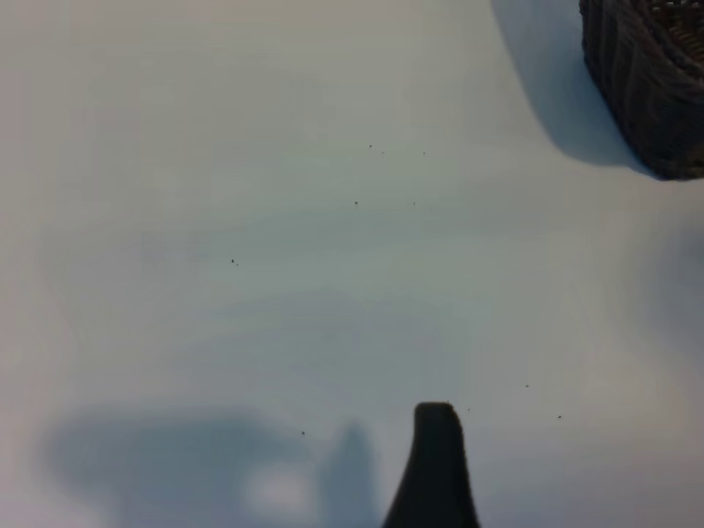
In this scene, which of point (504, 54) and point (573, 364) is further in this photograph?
point (504, 54)

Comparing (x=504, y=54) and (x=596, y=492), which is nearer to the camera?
(x=596, y=492)

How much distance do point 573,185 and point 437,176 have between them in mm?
81

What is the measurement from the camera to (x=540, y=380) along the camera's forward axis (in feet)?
0.912

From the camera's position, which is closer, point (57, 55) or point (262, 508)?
point (262, 508)

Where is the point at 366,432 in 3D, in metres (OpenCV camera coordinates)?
(0.004, 0.084, 0.262)

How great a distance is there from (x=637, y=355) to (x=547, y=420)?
60mm

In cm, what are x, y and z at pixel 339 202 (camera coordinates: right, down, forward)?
(-1.1, -2.6, 32.4)

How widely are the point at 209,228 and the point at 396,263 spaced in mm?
104

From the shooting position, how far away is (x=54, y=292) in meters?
0.291

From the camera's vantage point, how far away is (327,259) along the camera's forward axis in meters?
0.306

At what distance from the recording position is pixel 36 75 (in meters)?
0.364

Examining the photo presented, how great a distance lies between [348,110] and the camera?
1.176ft

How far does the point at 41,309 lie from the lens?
0.286m

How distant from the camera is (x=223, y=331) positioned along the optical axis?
284 mm

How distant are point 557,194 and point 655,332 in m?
0.092

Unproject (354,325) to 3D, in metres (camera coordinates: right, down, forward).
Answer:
(-0.002, 0.038, 0.288)

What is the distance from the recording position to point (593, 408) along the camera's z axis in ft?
0.893

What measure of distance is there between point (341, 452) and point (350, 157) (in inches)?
6.62

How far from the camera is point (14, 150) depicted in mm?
334

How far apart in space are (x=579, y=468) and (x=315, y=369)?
129 mm
